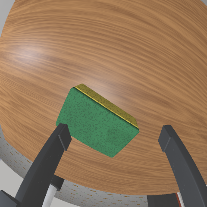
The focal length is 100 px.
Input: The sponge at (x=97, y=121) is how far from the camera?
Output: 0.125 m
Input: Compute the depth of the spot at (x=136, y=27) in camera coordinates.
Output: 0.110 m
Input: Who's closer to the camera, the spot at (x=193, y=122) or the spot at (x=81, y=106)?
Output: The spot at (x=81, y=106)
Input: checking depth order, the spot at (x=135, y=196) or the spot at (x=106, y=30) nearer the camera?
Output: The spot at (x=106, y=30)
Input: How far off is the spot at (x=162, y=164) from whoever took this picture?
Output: 0.187 m
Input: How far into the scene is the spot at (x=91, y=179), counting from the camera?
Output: 0.241 m
